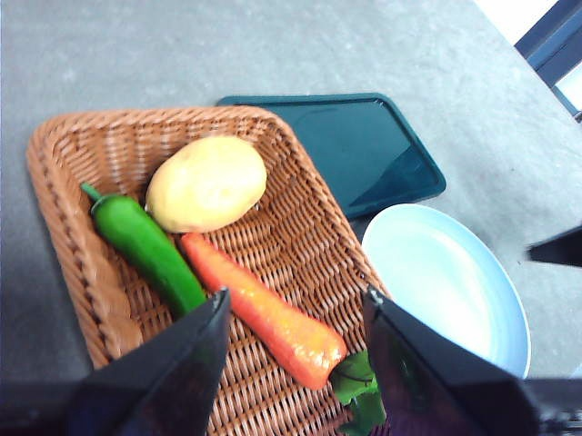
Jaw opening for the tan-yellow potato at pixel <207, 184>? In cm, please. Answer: 6.3 centimeters or so.
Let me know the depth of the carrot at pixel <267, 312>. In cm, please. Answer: It's roughly 27.6 centimeters from the lens.
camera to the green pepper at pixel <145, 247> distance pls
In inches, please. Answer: The green pepper at pixel <145, 247> sits about 10.4 inches away.
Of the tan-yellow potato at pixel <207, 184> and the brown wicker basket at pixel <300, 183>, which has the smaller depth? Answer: The closer one is the tan-yellow potato.
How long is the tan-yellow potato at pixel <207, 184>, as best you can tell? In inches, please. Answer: It comes to about 3.5 inches.
